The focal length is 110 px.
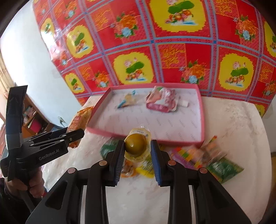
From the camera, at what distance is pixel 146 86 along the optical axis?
0.312m

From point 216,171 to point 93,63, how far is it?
0.416 m

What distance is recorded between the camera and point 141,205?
0.424 ft

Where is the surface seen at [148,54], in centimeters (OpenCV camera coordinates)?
(2.5, -15.5, 23.5)

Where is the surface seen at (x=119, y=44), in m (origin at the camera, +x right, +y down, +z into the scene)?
(-0.048, -0.186, 0.231)

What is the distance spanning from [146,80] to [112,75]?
11.2 centimetres

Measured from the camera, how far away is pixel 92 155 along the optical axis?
0.223m

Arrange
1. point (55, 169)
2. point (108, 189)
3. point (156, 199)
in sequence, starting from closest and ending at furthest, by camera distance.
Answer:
point (156, 199), point (108, 189), point (55, 169)

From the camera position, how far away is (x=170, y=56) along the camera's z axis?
223 mm

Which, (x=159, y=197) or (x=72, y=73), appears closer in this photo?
(x=159, y=197)

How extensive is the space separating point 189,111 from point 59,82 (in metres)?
0.605

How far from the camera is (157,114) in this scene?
25.6cm

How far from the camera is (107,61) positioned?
0.283m

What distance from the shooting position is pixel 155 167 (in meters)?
0.080

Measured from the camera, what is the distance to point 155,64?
9.95 inches

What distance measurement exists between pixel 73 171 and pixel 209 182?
0.097 m

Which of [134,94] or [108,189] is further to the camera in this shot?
[134,94]
